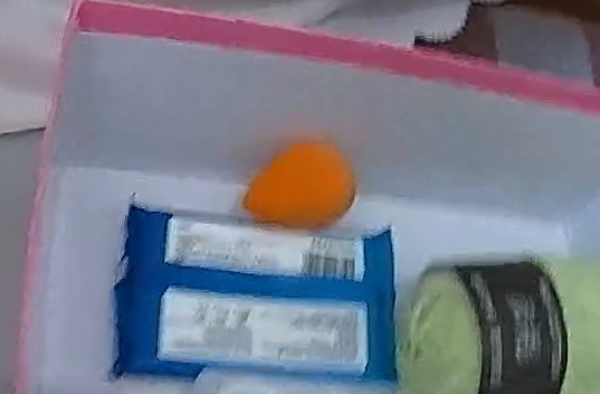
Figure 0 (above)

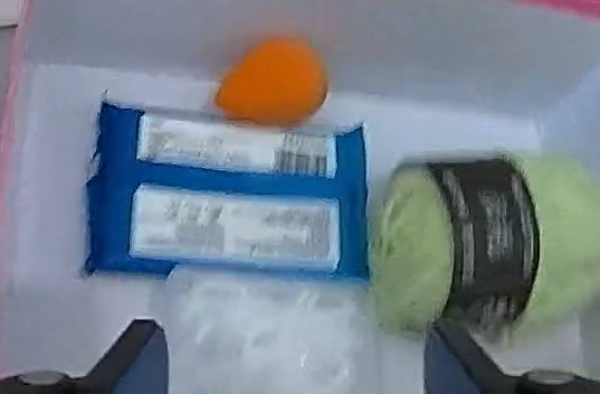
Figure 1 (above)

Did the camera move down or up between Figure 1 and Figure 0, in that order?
Up.
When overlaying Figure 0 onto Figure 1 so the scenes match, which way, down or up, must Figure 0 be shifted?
Up.
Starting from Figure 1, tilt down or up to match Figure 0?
Up.
